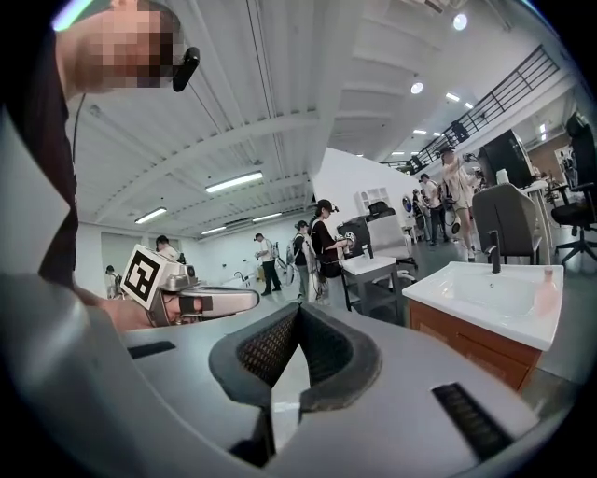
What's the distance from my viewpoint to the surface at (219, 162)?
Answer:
About 223.0 cm.
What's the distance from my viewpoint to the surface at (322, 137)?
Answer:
About 201.5 cm.
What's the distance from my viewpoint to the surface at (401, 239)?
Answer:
About 162.7 cm.
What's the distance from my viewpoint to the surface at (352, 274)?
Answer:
About 117.9 cm.
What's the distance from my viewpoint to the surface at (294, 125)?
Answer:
About 167.2 cm.
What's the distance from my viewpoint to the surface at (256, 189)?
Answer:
About 353.2 cm.
